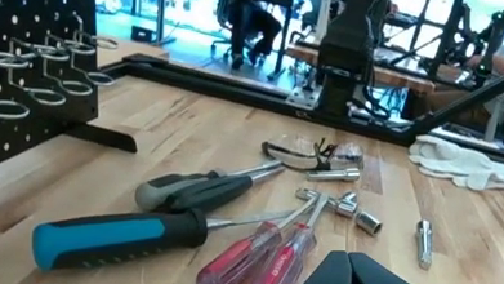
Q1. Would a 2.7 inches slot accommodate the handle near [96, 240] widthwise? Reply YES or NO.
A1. YES

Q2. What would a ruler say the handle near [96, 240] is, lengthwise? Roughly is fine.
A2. 5 inches

